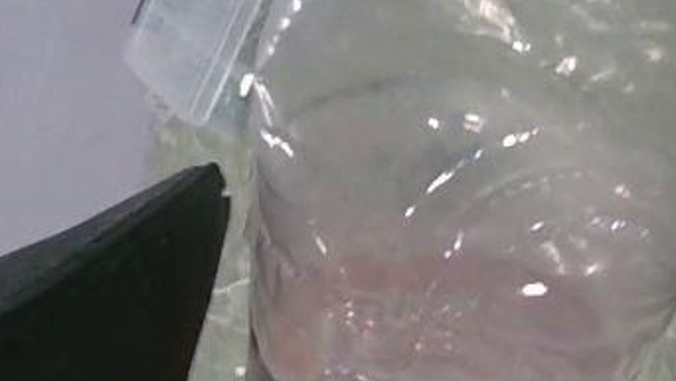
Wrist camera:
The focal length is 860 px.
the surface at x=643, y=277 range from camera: 0.10 metres
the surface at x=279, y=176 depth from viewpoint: 0.11 metres
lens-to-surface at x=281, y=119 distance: 0.10 metres
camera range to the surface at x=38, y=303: 0.10 metres
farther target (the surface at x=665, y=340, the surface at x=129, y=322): The surface at x=665, y=340
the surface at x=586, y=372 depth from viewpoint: 0.11 metres
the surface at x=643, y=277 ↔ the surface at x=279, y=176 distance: 0.05 metres
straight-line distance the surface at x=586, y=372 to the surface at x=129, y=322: 0.06 metres
